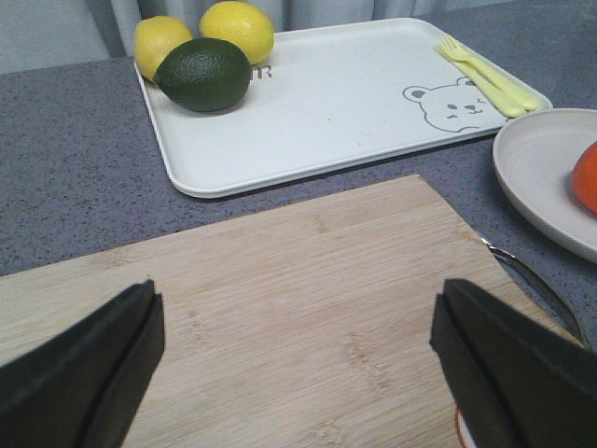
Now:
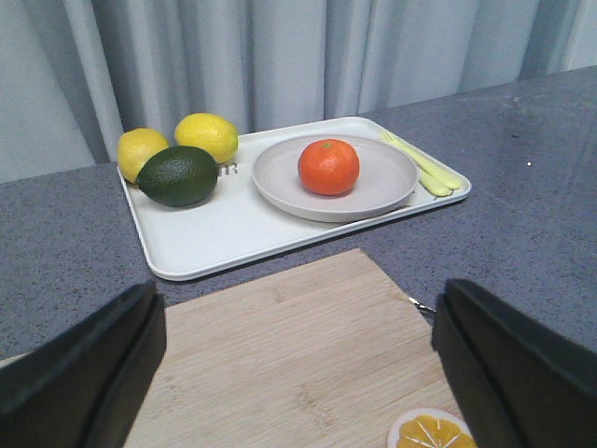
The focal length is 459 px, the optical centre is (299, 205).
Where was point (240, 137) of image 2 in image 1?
[276, 35]
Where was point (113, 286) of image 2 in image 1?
[128, 198]
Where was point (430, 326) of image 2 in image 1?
[506, 274]
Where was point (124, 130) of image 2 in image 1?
[141, 17]
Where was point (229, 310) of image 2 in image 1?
[264, 237]
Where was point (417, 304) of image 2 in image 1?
[489, 245]
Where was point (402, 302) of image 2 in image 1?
[472, 243]
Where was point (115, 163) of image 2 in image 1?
[131, 58]
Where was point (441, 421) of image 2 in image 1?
hidden
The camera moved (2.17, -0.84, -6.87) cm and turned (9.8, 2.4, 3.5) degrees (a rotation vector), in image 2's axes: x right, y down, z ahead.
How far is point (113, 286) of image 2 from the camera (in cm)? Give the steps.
In image 1: (128, 198)
Lens distortion: small
Corrected for the turn = (128, 198) rotated by (-9.8, -2.4, -3.5) degrees = (105, 289)
Parallax in x = 105 - 113 = -8 px, too small to triangulate
Depth ≈ 40.6 cm
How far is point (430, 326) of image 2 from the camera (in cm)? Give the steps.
In image 1: (506, 274)
Lens distortion: small
Corrected for the turn = (506, 274) rotated by (-9.8, -2.4, -3.5) degrees = (497, 342)
Parallax in x = 497 - 430 = 67 px
Pixels from centre = 497 - 299 = 198 px
Depth = (focal length × move right - pixels from centre × move ahead) / parallax = (459 × 2.17 - 198 × (-6.87)) / 67 = (996.03 - (-1360.26)) / 67 = 2356.29 / 67 = 35.2 cm
